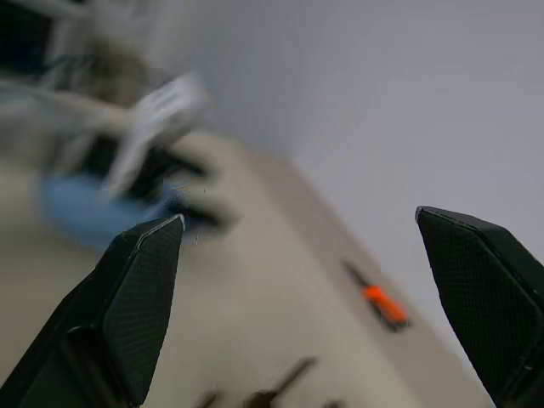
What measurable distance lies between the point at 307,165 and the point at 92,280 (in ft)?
2.696

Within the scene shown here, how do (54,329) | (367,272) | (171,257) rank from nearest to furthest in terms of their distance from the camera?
(54,329) → (171,257) → (367,272)

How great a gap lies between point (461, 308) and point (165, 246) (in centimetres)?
7.6

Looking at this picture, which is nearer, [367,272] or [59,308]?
[59,308]

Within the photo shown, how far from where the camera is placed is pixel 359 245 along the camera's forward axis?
741 millimetres

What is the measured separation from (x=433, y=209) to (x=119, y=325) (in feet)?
0.280

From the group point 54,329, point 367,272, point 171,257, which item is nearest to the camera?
point 54,329

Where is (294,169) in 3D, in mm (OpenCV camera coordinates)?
(71, -90, 887)

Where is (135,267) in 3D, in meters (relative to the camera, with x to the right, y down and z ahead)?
(-0.027, 0.013, 0.069)

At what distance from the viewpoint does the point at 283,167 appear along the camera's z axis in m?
0.905

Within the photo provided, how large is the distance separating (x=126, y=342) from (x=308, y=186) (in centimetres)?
80.5

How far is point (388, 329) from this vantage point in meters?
0.548

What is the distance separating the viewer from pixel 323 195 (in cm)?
82.8

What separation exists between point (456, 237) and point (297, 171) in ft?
2.649

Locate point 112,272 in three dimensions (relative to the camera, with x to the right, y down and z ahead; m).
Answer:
(-0.031, 0.014, 0.066)

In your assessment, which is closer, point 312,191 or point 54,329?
point 54,329

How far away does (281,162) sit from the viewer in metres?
0.910

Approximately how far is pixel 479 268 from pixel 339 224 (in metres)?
0.724

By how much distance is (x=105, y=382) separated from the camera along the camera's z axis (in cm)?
6.2

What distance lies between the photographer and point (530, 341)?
60mm

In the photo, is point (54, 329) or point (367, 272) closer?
point (54, 329)

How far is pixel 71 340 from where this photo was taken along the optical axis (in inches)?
2.22

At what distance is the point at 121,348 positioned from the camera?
0.063 m
